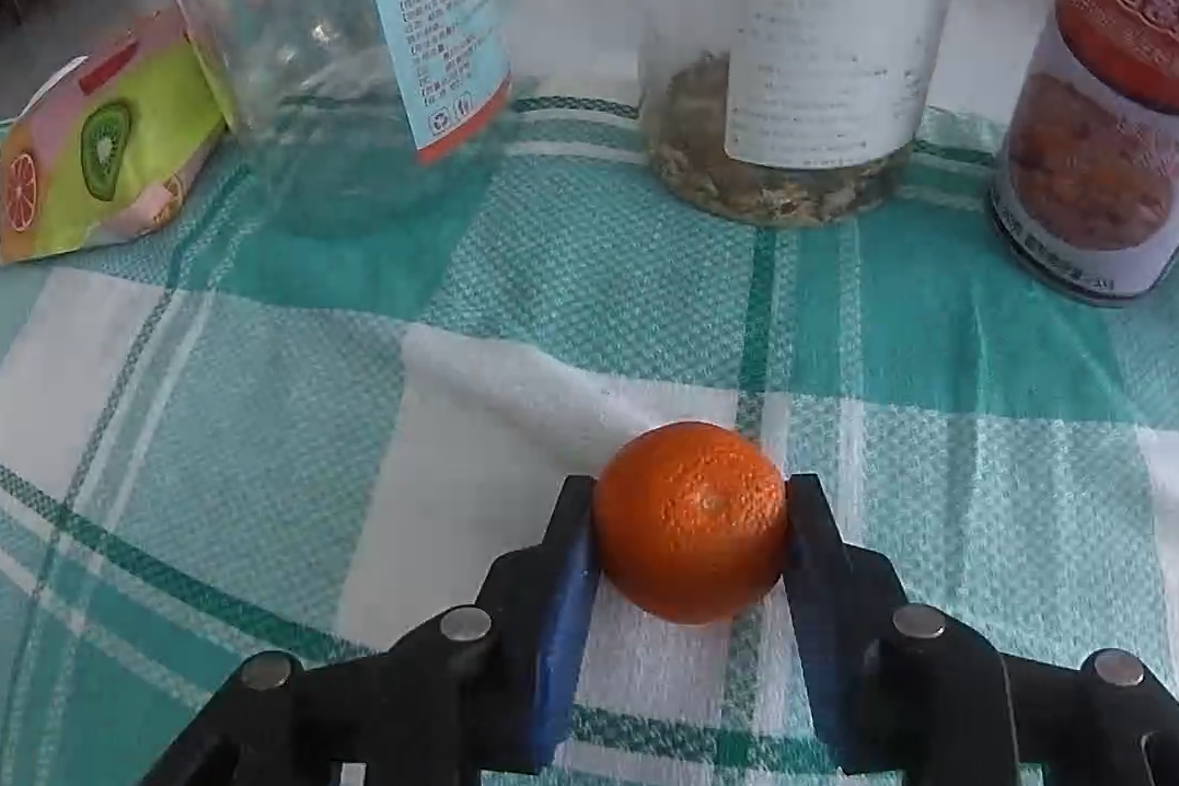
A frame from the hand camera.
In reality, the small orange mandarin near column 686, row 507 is 3.1 centimeters wide.
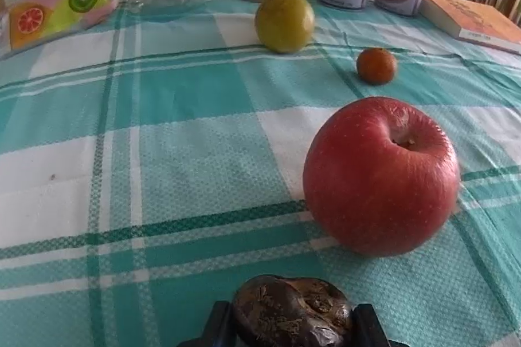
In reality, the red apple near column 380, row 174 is 6.1 centimeters wide.
